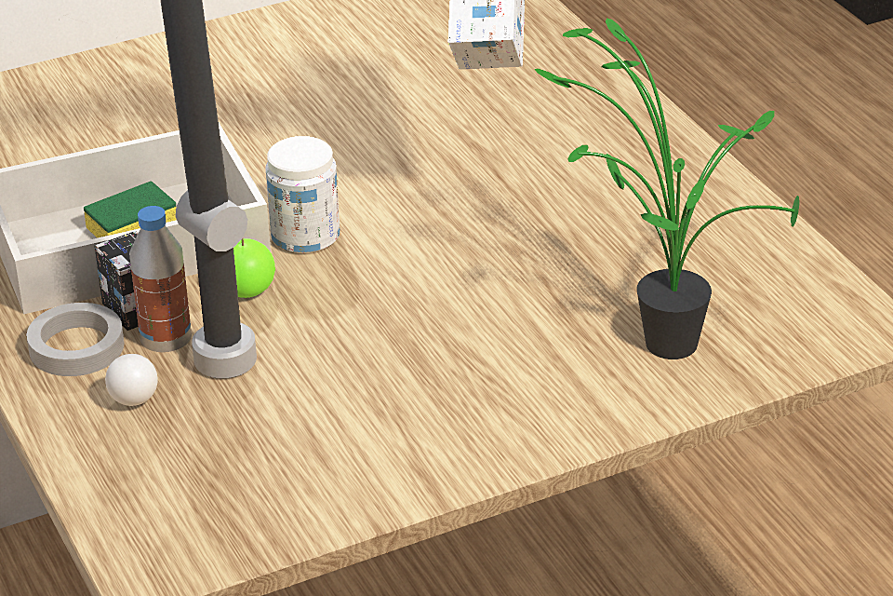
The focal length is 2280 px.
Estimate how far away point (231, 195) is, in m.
2.817
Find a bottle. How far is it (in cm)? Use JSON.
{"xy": [159, 284], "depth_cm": 251.9}
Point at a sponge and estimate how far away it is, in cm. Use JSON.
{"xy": [126, 209], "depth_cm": 274.8}
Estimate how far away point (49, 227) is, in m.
2.777
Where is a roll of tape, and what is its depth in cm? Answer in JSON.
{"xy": [76, 358], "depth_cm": 252.9}
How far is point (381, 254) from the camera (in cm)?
272.1
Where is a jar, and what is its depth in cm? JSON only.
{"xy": [302, 195], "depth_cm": 267.0}
